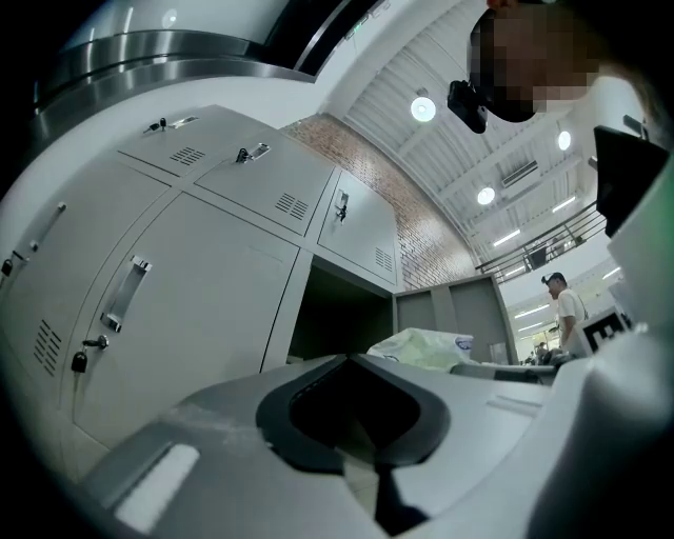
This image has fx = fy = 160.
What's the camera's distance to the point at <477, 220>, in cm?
around 411.0 centimeters
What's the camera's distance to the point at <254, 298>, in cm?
around 22.2 centimeters
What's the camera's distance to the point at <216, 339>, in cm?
around 17.0 centimeters
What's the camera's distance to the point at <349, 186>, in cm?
around 54.0 centimeters
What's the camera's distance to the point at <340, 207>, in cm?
around 44.9 centimeters
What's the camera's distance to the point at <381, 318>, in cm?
around 41.8 centimeters
